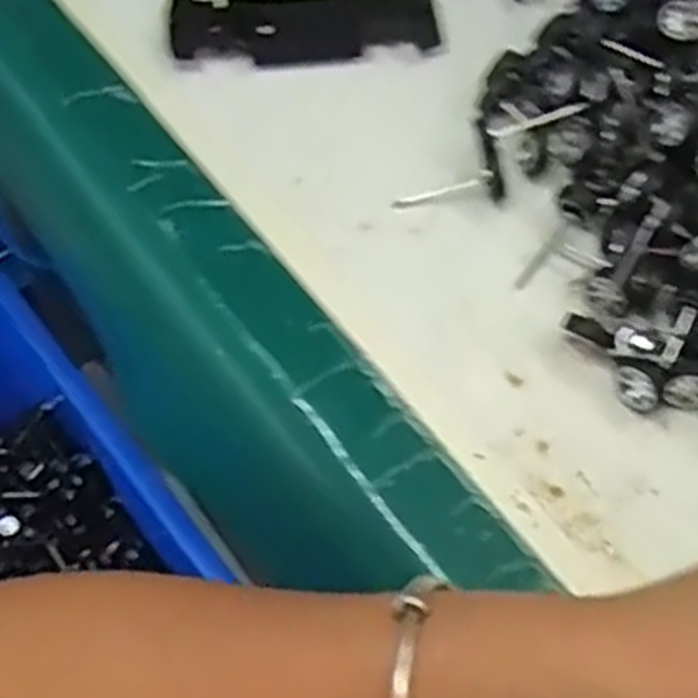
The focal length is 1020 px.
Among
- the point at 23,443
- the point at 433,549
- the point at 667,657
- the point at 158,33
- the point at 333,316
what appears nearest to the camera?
the point at 667,657

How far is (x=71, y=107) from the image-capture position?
1.444ft

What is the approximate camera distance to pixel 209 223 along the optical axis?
0.417m

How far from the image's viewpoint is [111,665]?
0.266m

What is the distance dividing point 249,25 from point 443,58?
0.092 m

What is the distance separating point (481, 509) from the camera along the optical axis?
1.167 ft

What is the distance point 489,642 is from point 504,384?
0.137 m

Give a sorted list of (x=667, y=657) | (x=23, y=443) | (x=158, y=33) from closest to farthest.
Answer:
1. (x=667, y=657)
2. (x=158, y=33)
3. (x=23, y=443)

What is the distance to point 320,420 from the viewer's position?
0.371 meters

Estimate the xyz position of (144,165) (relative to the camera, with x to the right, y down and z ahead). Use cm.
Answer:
(-8.6, -7.7, 42.6)

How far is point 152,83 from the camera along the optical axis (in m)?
0.448

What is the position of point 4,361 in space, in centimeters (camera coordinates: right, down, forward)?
(-35.3, 1.2, 105.5)

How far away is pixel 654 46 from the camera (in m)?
0.425

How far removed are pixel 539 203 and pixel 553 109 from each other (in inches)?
1.65

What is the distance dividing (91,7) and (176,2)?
0.127 feet

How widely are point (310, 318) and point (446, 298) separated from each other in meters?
0.054

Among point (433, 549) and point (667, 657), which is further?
point (433, 549)

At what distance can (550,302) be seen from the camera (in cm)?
39.8

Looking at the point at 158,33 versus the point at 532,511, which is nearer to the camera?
the point at 532,511

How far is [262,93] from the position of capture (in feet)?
1.482

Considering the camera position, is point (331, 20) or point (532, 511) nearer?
point (532, 511)

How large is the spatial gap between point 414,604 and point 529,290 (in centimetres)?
16.8

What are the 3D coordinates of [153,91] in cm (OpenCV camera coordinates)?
(-8.6, -11.3, 44.6)
